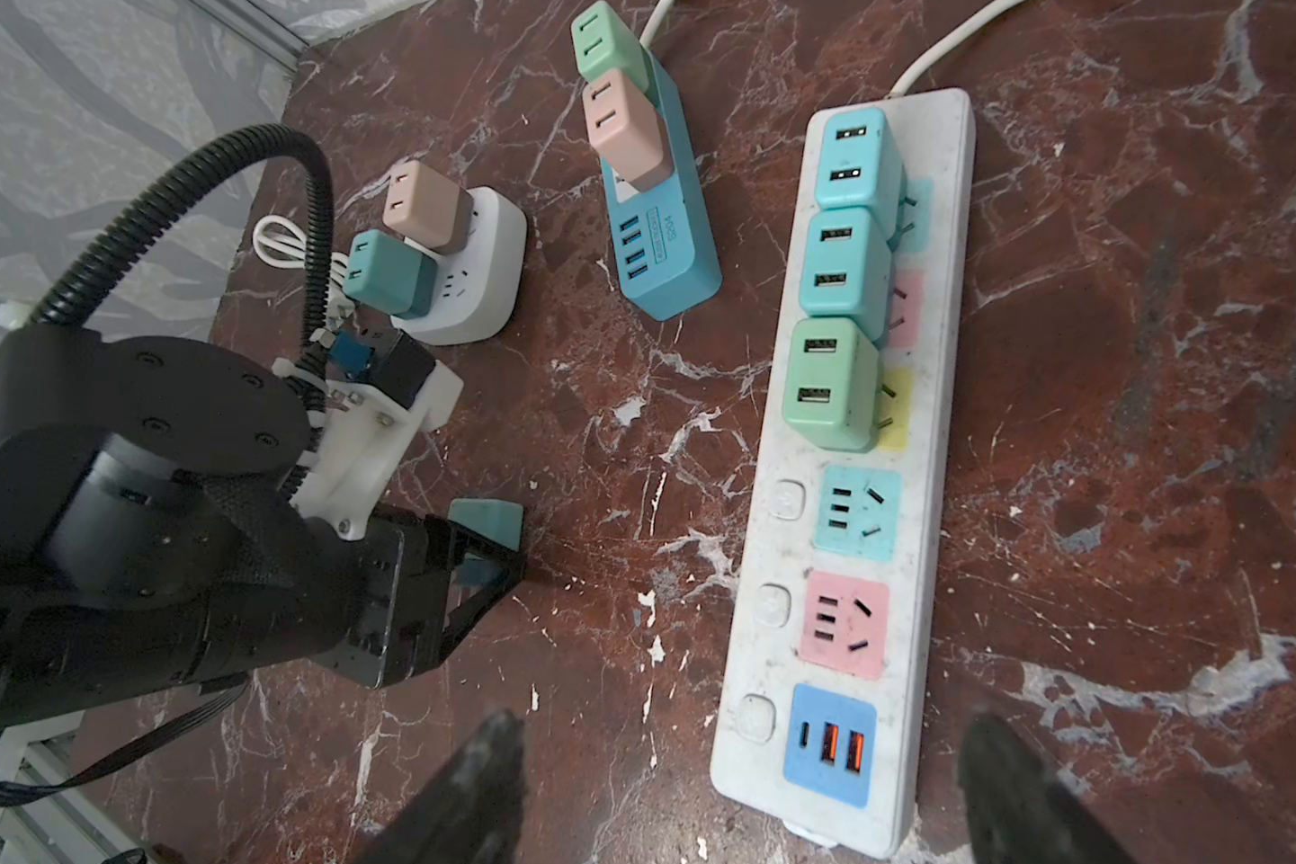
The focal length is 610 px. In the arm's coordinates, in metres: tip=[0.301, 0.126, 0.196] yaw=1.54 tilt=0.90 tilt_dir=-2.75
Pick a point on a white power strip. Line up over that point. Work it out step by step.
White power strip: pixel (912, 548)
Spot straight below the gripper: (926, 661)
Gap right in the image ≈ 0.001 m
Gap up in the image ≈ 0.039 m
Image right, in the arm's axes = (cos(yaw), sin(yaw)) = (cos(1.54), sin(1.54)) = (0.031, 1.000)
Image up, in the arm's axes = (-sin(yaw), cos(yaw)) = (-1.000, 0.031)
Move = gap right · image right + gap up · image up = 0.001 · (0.031, 1.000) + 0.039 · (-1.000, 0.031) = (-0.039, 0.002) m
Target = tip + move = (0.301, 0.126) + (-0.039, 0.002) = (0.262, 0.128) m
Distance to move = √((-0.039)² + 0.002²) = 0.039 m
Lined up before the move (within 0.02 m)? 0.039 ≥ 0.02, so no
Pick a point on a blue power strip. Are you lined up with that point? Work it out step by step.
Blue power strip: pixel (669, 250)
Spot straight below the gripper: (926, 661)
Gap right in the image ≈ -0.114 m
Gap up in the image ≈ 0.194 m
Image right, in the arm's axes = (cos(yaw), sin(yaw)) = (cos(1.54), sin(1.54)) = (0.031, 1.000)
Image up, in the arm's axes = (-sin(yaw), cos(yaw)) = (-1.000, 0.031)
Move = gap right · image right + gap up · image up = -0.114 · (0.031, 1.000) + 0.194 · (-1.000, 0.031) = (-0.198, -0.108) m
Target = tip + move = (0.301, 0.126) + (-0.198, -0.108) = (0.103, 0.018) m
Distance to move = √((-0.198)² + (-0.108)²) = 0.226 m
Lined up (within 0.02 m)? 0.226 ≥ 0.02, so no
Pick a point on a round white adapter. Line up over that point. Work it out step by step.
Round white adapter: pixel (492, 270)
Spot straight below the gripper: (926, 661)
Gap right in the image ≈ -0.255 m
Gap up in the image ≈ 0.220 m
Image right, in the arm's axes = (cos(yaw), sin(yaw)) = (cos(1.54), sin(1.54)) = (0.031, 1.000)
Image up, in the arm's axes = (-sin(yaw), cos(yaw)) = (-1.000, 0.031)
Move = gap right · image right + gap up · image up = -0.255 · (0.031, 1.000) + 0.220 · (-1.000, 0.031) = (-0.228, -0.248) m
Target = tip + move = (0.301, 0.126) + (-0.228, -0.248) = (0.073, -0.122) m
Distance to move = √((-0.228)² + (-0.248)²) = 0.337 m
Lined up before the move (within 0.02 m)? 0.337 ≥ 0.02, so no
